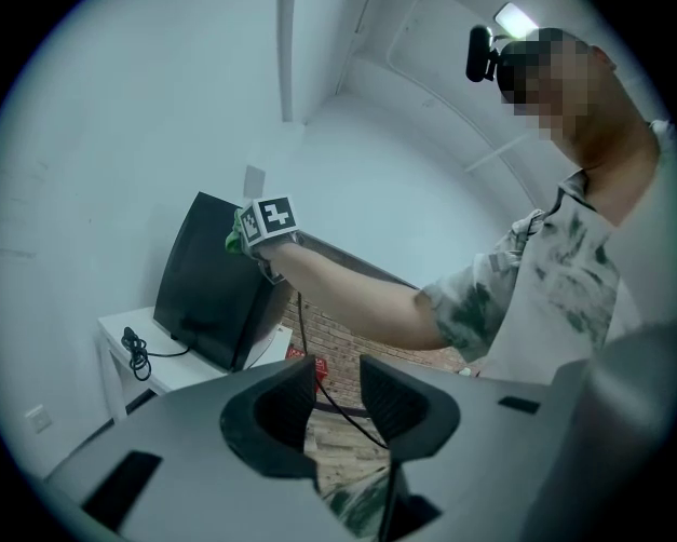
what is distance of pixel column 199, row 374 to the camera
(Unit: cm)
32.9 centimeters.
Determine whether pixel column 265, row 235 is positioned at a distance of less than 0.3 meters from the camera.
Yes.
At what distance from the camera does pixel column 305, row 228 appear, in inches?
43.8 inches.
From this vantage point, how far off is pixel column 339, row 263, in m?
1.297 meters.
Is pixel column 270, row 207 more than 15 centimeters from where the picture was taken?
Yes.
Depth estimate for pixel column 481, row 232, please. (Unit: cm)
153.7 centimeters.
